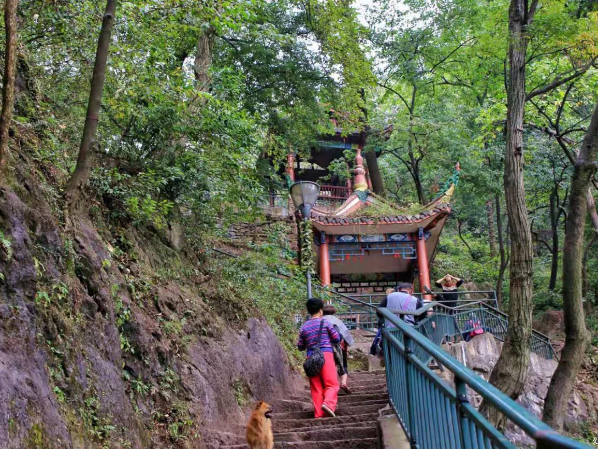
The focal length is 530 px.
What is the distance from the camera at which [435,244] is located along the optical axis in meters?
18.5

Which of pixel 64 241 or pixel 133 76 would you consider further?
pixel 133 76

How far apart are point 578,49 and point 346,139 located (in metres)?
14.1

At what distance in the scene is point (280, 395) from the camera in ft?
26.4

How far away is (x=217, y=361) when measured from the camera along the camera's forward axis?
21.1 ft

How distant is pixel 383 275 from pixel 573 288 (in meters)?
13.2

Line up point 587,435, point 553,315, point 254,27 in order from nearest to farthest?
point 254,27 → point 587,435 → point 553,315

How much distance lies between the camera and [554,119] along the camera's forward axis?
14.8 m

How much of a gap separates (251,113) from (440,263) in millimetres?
13365

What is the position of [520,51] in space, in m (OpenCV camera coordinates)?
(2.92, -2.28, 7.03)

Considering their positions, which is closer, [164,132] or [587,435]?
[164,132]

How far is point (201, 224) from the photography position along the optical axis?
915cm

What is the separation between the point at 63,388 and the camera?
3.61m

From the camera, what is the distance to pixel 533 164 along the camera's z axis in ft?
60.3

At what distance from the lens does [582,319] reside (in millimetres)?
6175

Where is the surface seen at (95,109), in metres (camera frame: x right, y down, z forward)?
(-1.93, -1.08, 4.97)

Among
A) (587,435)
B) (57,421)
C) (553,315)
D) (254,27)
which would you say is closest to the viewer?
(57,421)

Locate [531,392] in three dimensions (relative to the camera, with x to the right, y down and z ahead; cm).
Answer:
(552, 399, 1268)

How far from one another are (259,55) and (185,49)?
1.67 meters

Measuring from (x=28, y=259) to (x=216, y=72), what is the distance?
5.77 meters

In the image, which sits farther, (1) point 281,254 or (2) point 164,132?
(1) point 281,254

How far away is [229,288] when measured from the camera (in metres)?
8.40

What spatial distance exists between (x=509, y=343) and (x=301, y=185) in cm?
492
